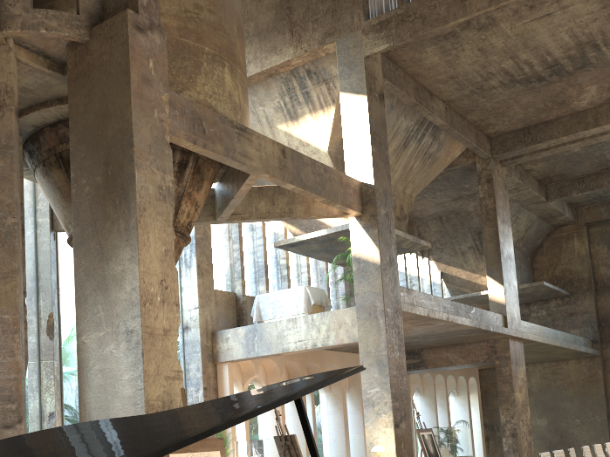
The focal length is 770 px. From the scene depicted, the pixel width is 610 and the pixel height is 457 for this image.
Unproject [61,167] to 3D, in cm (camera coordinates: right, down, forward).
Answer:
(-367, -90, 1175)

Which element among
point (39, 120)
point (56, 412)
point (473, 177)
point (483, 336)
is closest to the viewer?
point (39, 120)

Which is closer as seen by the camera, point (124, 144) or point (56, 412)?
point (124, 144)

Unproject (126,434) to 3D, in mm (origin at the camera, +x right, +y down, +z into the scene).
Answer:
(-393, 451, 1633)

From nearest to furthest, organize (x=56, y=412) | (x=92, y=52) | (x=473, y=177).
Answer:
(x=92, y=52), (x=56, y=412), (x=473, y=177)

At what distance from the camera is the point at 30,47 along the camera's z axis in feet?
32.1

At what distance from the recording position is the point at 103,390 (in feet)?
27.5

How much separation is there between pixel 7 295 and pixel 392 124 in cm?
1202

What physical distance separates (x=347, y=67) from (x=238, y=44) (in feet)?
11.5

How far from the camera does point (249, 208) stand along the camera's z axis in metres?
14.8

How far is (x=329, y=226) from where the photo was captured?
18.5 meters

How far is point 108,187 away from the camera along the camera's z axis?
29.2 ft

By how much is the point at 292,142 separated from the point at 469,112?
16.3 ft

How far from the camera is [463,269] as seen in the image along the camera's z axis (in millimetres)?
27991

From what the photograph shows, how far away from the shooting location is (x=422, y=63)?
1742 centimetres

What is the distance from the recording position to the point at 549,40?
667 inches

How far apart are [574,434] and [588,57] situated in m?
15.2

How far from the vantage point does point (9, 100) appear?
9294 mm

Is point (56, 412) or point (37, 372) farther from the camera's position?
point (37, 372)

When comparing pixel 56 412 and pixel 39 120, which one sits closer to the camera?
pixel 39 120

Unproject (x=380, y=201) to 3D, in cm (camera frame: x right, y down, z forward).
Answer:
(143, -49, 1507)

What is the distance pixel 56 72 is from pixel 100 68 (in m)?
1.13

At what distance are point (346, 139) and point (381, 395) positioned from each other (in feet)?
16.7
